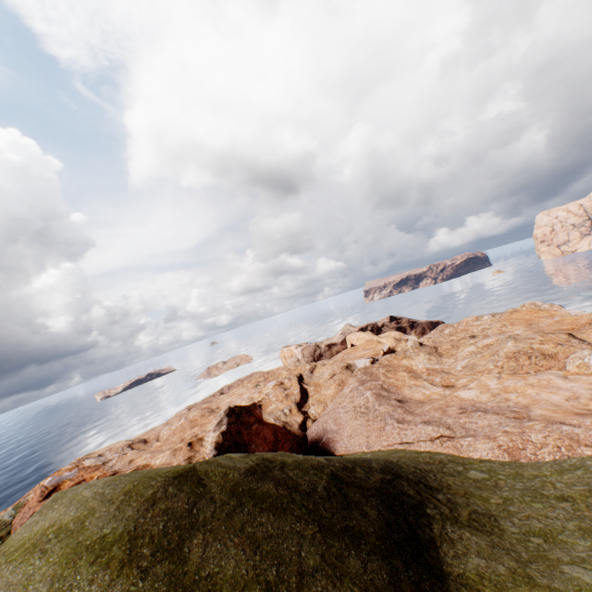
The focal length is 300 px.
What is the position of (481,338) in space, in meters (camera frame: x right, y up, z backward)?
(28.20, -6.40, -45.00)

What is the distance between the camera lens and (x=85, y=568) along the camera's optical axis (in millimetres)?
7449

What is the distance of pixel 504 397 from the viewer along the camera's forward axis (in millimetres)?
26625

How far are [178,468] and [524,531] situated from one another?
1368 cm

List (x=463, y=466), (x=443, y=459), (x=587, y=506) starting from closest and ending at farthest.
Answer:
(x=587, y=506) < (x=463, y=466) < (x=443, y=459)

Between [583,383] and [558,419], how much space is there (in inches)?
315

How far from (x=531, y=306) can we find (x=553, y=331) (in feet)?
120

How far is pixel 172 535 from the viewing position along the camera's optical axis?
8.38 metres

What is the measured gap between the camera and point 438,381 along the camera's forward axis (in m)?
36.9

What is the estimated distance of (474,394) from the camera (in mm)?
28500

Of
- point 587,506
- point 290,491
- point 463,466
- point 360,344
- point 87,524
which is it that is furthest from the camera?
point 360,344

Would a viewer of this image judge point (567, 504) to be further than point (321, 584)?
Yes

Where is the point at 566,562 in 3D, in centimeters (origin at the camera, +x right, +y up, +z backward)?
(896, -884, -980)

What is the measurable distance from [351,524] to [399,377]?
33.1 m

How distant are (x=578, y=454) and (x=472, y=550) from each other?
13.2 metres

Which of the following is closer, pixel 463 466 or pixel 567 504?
pixel 567 504

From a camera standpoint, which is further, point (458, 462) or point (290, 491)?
point (458, 462)

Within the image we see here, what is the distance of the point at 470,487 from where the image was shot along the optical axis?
51.7 ft

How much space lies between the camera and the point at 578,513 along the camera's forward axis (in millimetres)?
12305

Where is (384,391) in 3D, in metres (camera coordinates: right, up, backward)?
(10.81, -11.71, -36.22)

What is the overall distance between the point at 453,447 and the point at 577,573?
559 inches

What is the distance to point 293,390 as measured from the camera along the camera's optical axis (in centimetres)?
5131

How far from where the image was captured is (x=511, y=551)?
1040 cm
